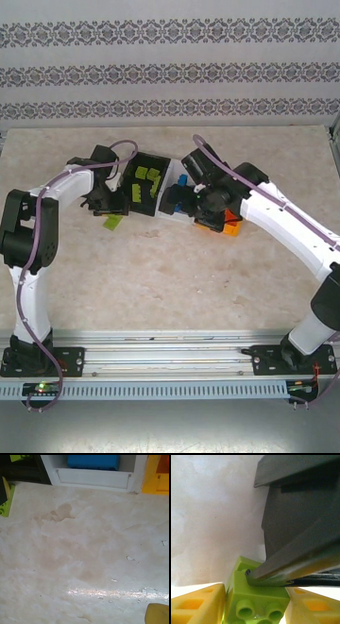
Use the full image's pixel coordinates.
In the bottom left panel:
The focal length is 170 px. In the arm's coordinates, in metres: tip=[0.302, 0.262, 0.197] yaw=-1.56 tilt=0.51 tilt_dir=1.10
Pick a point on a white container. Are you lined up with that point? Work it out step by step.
White container: pixel (92, 479)
Spot straight below the gripper: (117, 546)
Gap right in the picture ≈ -0.029 m
Gap up in the picture ≈ 0.092 m
Picture right, in the arm's axes = (cos(yaw), sin(yaw)) = (cos(-1.56), sin(-1.56)) = (0.011, -1.000)
Picture up, in the arm's axes = (-sin(yaw), cos(yaw)) = (1.000, 0.011)
Move = gap right × picture right + gap up × picture up = -0.029 × (0.011, -1.000) + 0.092 × (1.000, 0.011) = (0.092, 0.030) m
New position = tip + move = (0.302, 0.262) + (0.092, 0.030) = (0.394, 0.292) m
Length of the move = √(0.092² + 0.030²) = 0.097 m
Lined up (within 0.02 m)? 0.097 ≥ 0.02, so no
